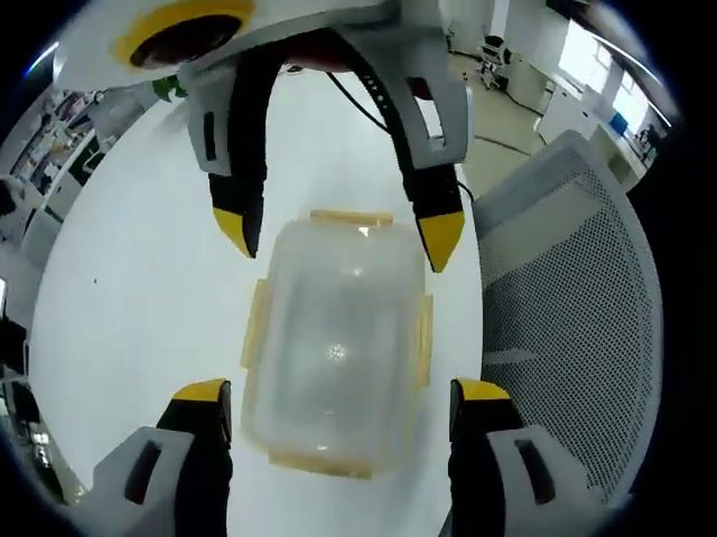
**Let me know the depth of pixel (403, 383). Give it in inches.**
7.5

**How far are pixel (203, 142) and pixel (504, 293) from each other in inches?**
12.4

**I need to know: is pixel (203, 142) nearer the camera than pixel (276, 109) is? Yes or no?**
Yes

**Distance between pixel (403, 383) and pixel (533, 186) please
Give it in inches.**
10.1

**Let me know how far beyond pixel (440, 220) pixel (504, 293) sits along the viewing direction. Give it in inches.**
5.9

